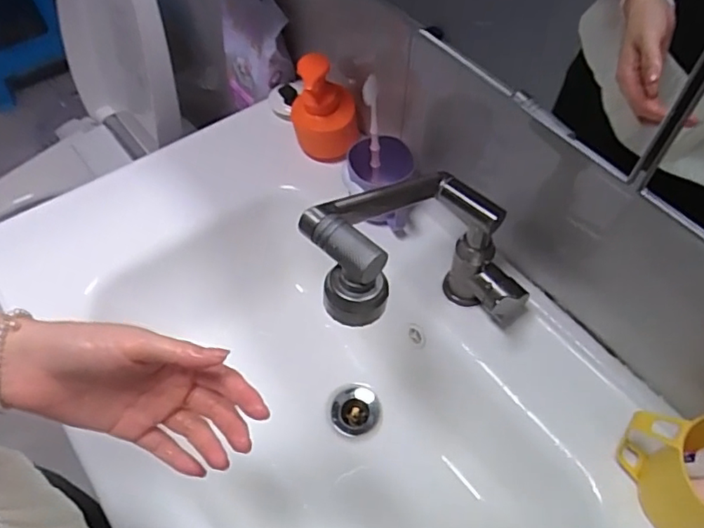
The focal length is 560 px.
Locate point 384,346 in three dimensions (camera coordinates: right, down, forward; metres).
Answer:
(0.041, 0.101, 0.680)

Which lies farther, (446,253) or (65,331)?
(446,253)

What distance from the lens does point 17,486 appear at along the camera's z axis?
387 millimetres

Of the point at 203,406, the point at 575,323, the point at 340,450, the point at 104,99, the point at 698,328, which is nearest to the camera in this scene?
the point at 203,406

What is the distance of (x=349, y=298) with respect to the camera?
40.7 centimetres

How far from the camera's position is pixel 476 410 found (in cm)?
59.6

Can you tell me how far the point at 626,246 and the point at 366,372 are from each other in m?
0.33

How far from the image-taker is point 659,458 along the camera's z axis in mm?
500

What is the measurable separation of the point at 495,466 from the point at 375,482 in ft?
0.45

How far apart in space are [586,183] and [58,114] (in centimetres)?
148.9

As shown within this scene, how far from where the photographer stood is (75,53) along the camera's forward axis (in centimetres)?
119.0

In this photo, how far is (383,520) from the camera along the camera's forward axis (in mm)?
601

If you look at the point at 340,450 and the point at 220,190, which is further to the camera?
the point at 220,190

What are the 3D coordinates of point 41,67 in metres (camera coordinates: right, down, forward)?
(-0.987, -0.627, 1.815)

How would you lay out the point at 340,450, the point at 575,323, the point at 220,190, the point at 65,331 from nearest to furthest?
the point at 65,331, the point at 575,323, the point at 340,450, the point at 220,190

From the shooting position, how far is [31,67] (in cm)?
183.3

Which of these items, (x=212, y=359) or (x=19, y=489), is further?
(x=19, y=489)

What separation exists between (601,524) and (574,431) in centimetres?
8.5

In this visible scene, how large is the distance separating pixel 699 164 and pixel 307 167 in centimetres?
49.1

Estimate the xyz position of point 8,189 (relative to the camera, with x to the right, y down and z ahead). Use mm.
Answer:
(-660, -143, 1099)

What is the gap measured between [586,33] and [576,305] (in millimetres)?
416

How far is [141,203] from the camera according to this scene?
69.9cm

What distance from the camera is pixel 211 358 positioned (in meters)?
0.33
